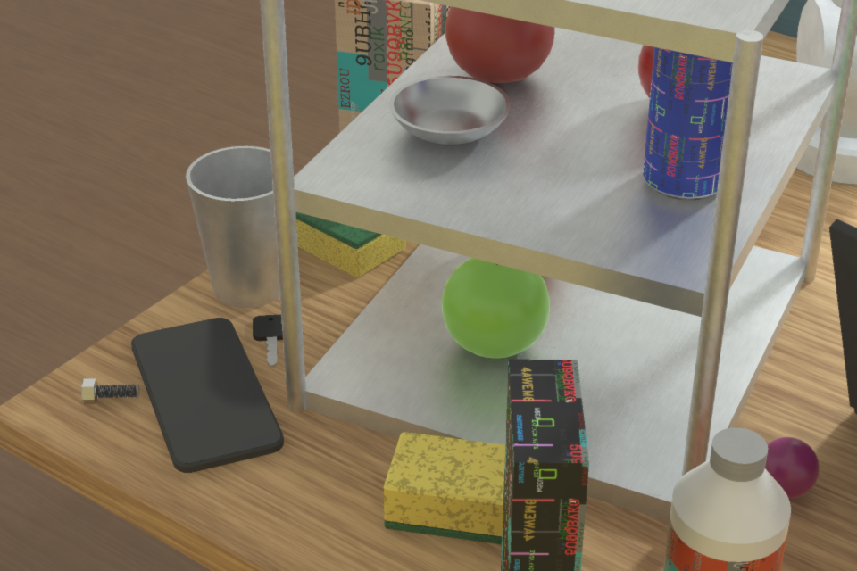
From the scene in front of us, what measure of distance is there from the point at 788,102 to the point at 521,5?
310 millimetres

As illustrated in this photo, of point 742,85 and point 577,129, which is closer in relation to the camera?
point 742,85

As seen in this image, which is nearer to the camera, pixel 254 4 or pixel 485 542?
pixel 485 542

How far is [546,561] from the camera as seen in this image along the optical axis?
2.720 feet

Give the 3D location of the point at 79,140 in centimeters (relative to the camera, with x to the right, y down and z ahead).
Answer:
(-58.9, -24.5, 262.9)

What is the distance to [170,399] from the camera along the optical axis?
42.68 inches

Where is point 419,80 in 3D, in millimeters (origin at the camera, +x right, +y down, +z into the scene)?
(-6, -140, 1063)

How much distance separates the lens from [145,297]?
225.3 centimetres

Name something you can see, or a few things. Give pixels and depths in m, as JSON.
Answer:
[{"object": "bottle", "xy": [728, 510], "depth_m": 0.846}, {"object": "cup", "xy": [237, 223], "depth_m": 1.132}]

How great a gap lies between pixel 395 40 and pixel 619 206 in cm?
29.7

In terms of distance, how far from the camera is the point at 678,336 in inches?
44.47

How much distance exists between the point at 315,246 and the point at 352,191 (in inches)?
10.18

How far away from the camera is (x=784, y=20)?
1.568 meters

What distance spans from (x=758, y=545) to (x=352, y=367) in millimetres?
354

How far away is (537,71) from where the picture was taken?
3.666 feet

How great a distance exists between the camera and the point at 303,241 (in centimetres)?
124.5

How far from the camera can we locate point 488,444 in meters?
1.002

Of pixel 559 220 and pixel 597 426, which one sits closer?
pixel 559 220
